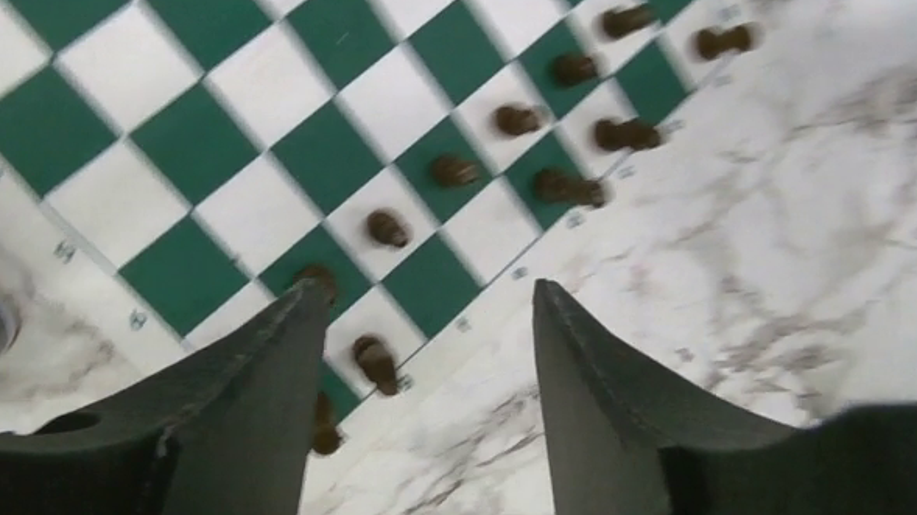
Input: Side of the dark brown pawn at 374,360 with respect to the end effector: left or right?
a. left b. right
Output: a.
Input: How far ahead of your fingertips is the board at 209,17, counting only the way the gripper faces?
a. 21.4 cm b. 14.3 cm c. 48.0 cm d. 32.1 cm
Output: b.
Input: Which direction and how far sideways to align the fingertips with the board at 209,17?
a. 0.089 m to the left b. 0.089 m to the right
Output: a.
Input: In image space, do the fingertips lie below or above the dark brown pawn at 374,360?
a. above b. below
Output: a.
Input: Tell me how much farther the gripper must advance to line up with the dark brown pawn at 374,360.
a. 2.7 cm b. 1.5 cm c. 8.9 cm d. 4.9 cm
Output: d.
